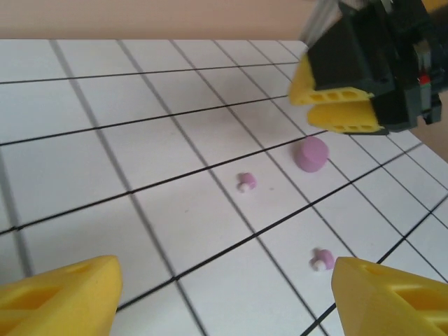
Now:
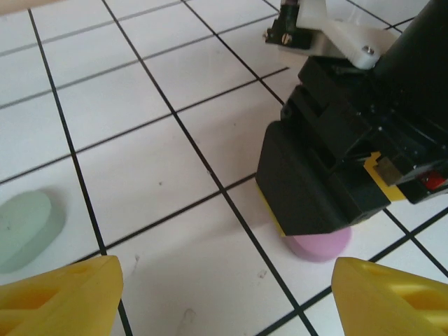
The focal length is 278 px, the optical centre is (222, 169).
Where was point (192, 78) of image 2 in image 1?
[148, 157]
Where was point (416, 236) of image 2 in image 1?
[321, 323]
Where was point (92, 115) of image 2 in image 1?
[41, 184]
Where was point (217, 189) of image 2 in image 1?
[170, 277]
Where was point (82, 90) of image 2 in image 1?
[29, 152]
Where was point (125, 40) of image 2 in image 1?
[81, 102]
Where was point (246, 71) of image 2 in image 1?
[197, 158]
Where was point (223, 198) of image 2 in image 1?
[175, 286]
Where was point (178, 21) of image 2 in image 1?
[136, 93]
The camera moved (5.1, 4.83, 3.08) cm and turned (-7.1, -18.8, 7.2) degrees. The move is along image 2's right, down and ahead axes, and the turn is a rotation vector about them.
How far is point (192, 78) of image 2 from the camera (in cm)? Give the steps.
In image 1: (148, 157)
Lens distortion: small
Without the rotation = (148, 157) rotated by (7.1, 18.8, -7.2) degrees = (237, 126)
Shift in y = 126 - 78 = 48 px
Pixels from centre = 126 - 169 = -43 px
Depth = (focal length * move down - pixels from centre * move ahead) / shift = (278 * 4.83 - (-43) * 3.08) / 48 = (1342.74 - (-132.44)) / 48 = 1475.18 / 48 = 30.7 cm
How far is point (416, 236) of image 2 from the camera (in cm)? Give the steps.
In image 1: (321, 323)
Lens distortion: small
Without the rotation = (321, 323) rotated by (7.1, 18.8, -7.2) degrees = (452, 285)
Shift in y = 285 - 236 = 49 px
Pixels from centre = 285 - 169 = 116 px
Depth = (focal length * move down - pixels from centre * move ahead) / shift = (278 * 4.83 - 116 * 3.08) / 49 = (1342.74 - 357.28) / 49 = 985.46 / 49 = 20.1 cm
